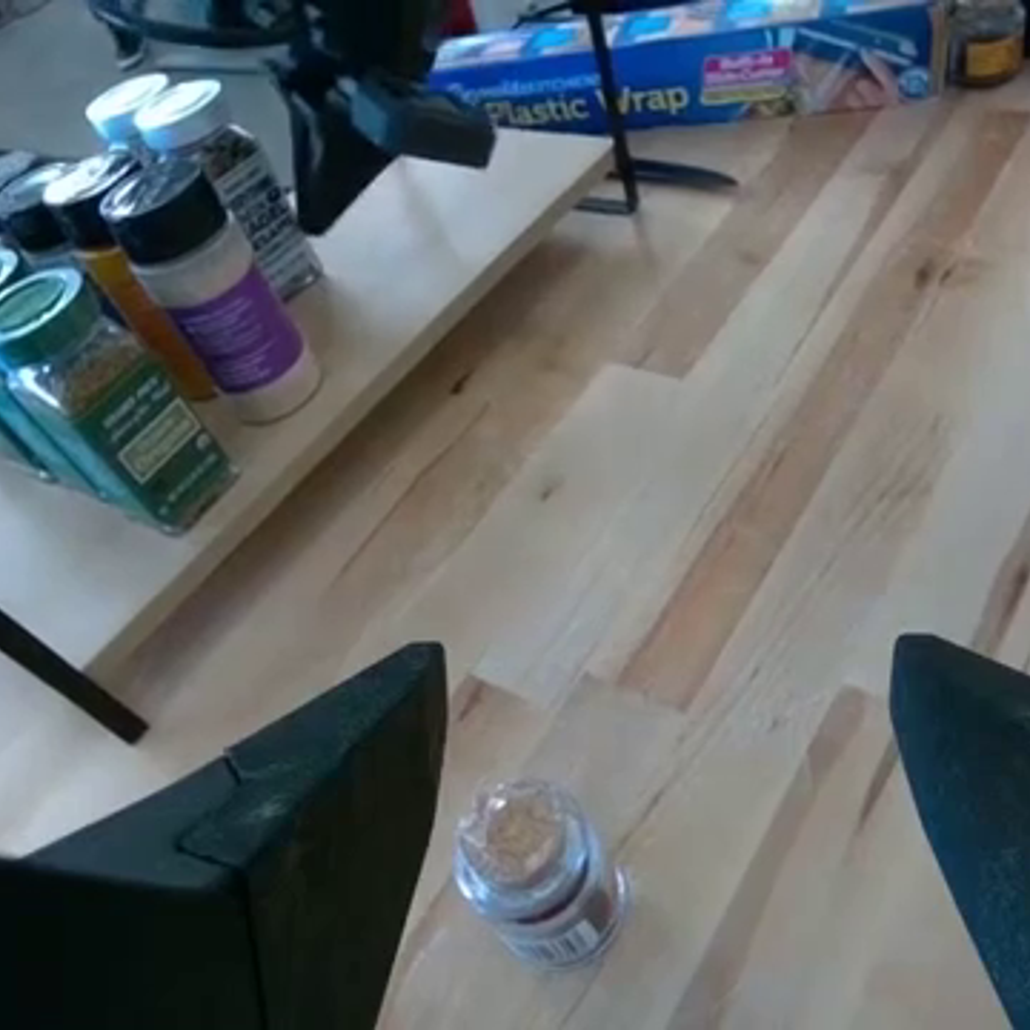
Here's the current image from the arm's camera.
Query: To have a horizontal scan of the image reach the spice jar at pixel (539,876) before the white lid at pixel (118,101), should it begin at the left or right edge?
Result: right
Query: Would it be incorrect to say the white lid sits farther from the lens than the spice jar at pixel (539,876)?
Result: no
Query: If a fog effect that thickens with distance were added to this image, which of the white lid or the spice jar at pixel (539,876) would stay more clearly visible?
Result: the spice jar
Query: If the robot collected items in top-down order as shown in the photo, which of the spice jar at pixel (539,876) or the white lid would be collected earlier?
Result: the white lid
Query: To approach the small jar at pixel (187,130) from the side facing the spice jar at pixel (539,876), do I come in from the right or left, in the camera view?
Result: right
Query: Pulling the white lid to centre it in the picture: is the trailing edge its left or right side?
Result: left
